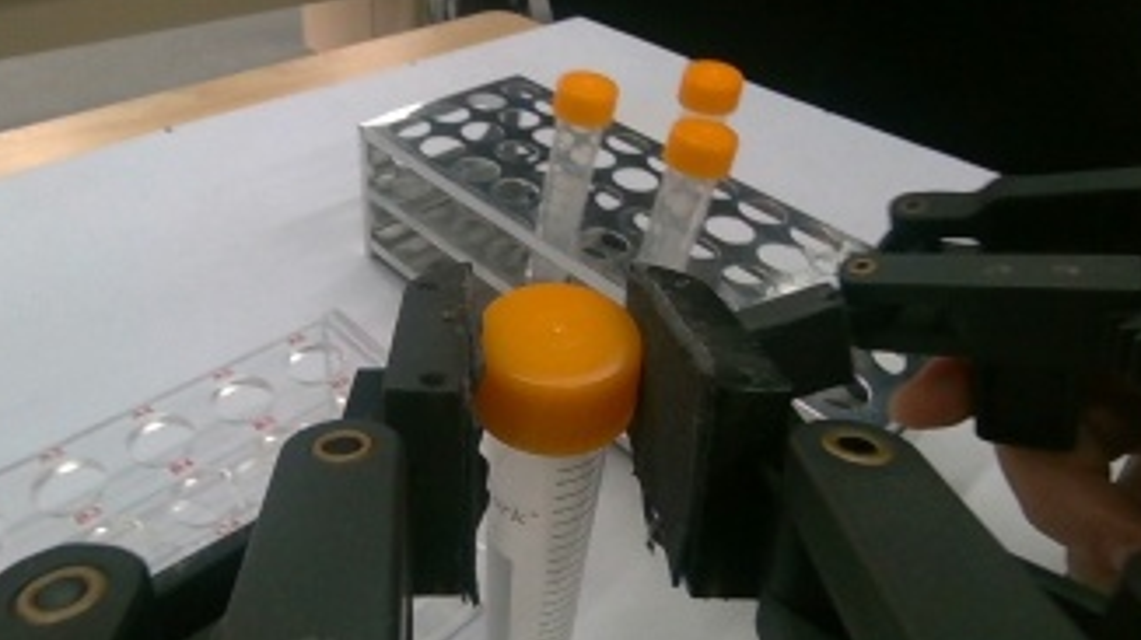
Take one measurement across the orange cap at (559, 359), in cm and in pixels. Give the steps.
True span ≈ 2.1 cm
Edges: (553, 456), (565, 285)
Span in pixels = √((565 - 553)² + (456 - 285)²) = 171 px
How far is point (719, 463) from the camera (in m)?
0.07
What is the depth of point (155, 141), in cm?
47.2
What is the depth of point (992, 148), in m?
0.99
